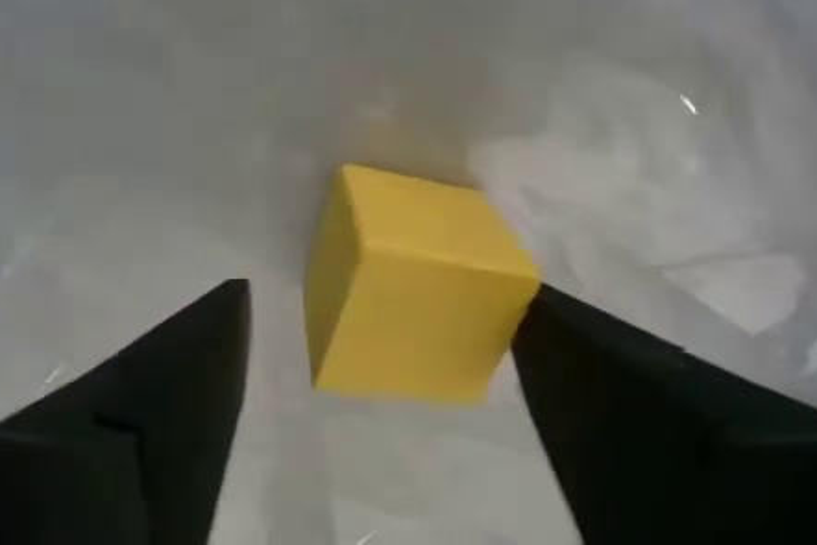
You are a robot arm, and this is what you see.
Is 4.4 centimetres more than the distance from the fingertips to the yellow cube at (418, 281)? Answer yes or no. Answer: yes
